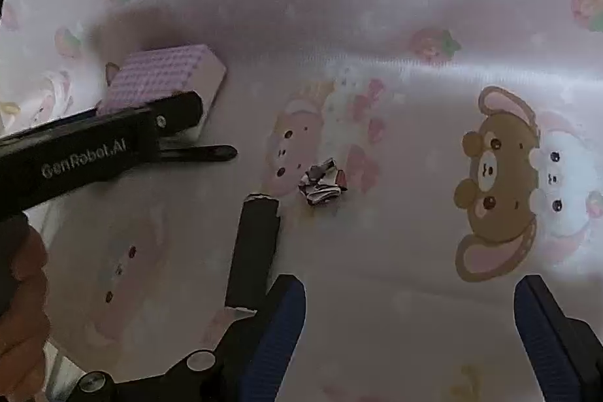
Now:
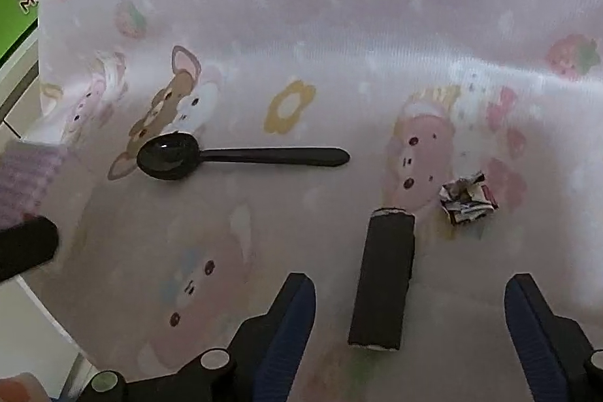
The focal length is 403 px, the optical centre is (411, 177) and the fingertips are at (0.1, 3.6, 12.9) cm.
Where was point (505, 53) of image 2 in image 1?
[372, 48]
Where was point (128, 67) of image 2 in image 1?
[72, 82]
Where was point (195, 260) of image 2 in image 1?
[122, 247]
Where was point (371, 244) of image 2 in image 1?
[242, 225]
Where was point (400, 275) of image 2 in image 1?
[265, 250]
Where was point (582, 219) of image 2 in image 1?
[430, 197]
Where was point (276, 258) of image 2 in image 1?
[179, 241]
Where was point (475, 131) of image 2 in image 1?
[341, 121]
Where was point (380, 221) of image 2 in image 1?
[249, 206]
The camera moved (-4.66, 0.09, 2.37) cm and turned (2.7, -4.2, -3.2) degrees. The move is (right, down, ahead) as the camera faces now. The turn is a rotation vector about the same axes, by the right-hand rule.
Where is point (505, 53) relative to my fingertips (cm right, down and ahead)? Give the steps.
Same point in image 1: (372, 48)
Lens distortion: too large to triangulate
Depth by eye: about 18.2 cm
Right of the camera: about 4.5 cm
Down from the camera: about -5.9 cm
Offset = (right, down, depth) - fingertips = (4.5, -5.9, 18.2) - (0.1, 3.6, 12.9) = (4.4, -9.5, 5.3) cm
Between the fingers? no
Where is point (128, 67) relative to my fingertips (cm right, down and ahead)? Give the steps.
Same point in image 1: (72, 82)
Lens distortion: too large to triangulate
Depth by eye: about 23.1 cm
Right of the camera: about -20.5 cm
Down from the camera: about -8.0 cm
Offset = (right, down, depth) - fingertips = (-20.5, -8.0, 23.1) - (0.1, 3.6, 12.9) = (-20.6, -11.6, 10.2) cm
Between the fingers? no
